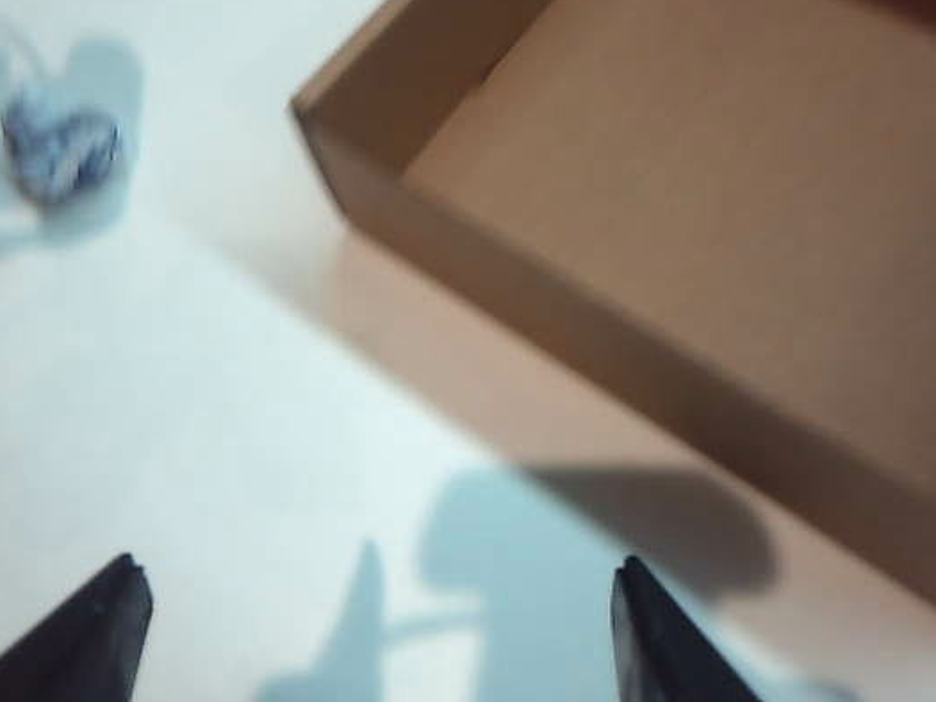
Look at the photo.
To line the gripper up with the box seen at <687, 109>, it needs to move 77 mm right.
